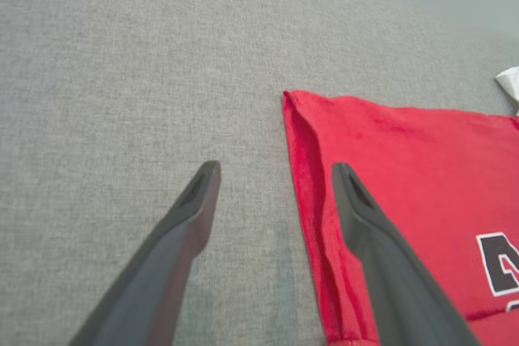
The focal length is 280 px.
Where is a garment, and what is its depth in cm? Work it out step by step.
Position in the image: (490, 186)
Opposite edges: (442, 110), (485, 340)
Span in the image = √((485 − 442)² + (340 − 110)²) = 234 px
Real span ≈ 17.8 cm
Depth = focal length × real span / span in the image = 280 × 17.8 / 234 = 21.3 cm
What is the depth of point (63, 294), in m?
0.121
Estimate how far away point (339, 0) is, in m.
0.284
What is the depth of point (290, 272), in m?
0.157
